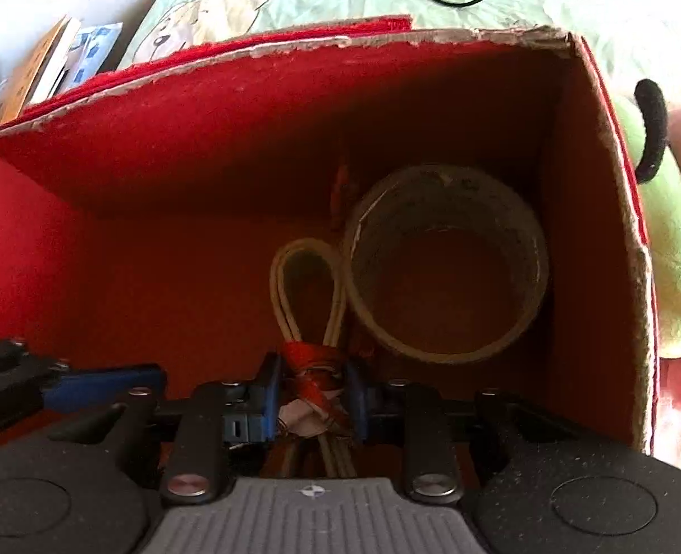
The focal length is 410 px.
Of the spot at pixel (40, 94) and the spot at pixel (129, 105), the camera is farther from the spot at pixel (40, 94).
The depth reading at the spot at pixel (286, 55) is twelve centimetres.
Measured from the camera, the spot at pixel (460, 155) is sixteen centimetres away.
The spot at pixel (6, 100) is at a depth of thirty-seven centimetres.
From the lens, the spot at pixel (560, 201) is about thirteen centimetres away.
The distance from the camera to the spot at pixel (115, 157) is eighteen centimetres.
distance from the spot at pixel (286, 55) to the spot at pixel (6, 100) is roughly fifty centimetres
